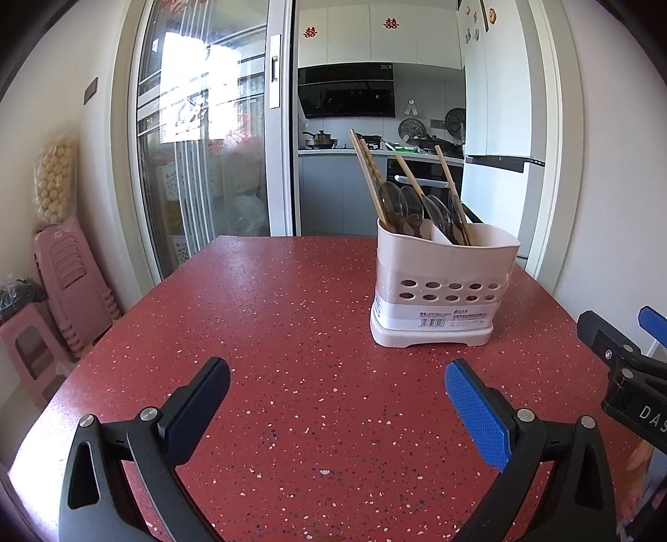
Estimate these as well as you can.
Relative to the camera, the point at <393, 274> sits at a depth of 241 mm.
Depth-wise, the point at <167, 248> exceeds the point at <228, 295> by 521 mm.
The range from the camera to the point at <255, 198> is 697 mm.
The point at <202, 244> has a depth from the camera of 768 mm.
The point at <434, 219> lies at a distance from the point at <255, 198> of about 580 mm.
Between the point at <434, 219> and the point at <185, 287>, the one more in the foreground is the point at <434, 219>.
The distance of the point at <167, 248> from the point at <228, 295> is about 766 mm.
